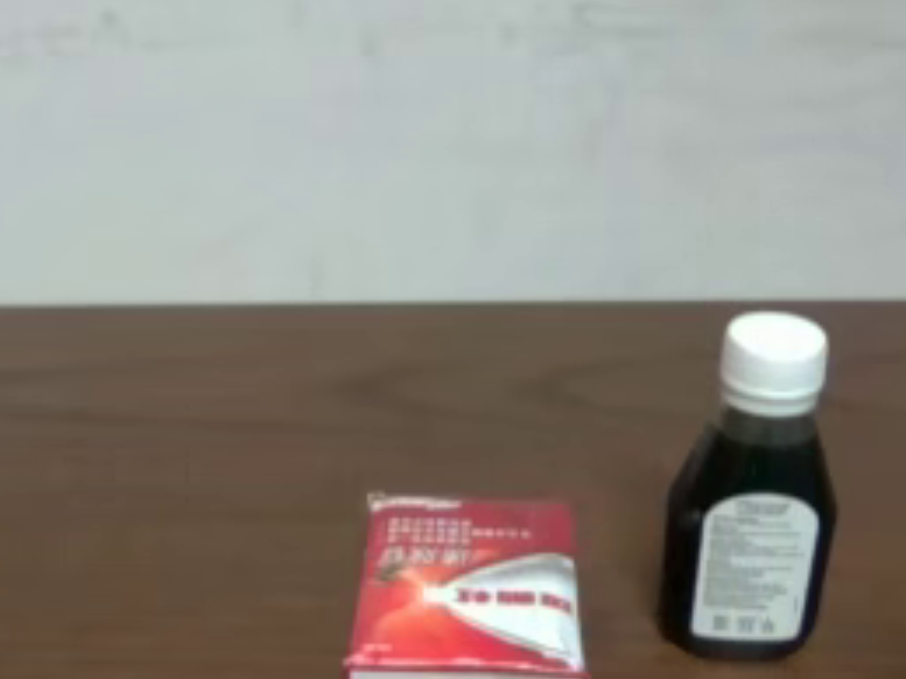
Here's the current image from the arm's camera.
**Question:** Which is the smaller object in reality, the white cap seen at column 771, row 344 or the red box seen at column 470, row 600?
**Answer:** white cap

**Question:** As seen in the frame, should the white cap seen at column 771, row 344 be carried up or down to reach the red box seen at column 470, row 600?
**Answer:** down

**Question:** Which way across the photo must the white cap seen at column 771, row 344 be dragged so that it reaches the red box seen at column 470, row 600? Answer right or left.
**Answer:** left

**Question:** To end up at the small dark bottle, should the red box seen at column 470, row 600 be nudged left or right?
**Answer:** right

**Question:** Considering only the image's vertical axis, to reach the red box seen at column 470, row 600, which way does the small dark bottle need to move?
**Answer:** down

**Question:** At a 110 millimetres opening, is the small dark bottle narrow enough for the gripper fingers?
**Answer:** yes

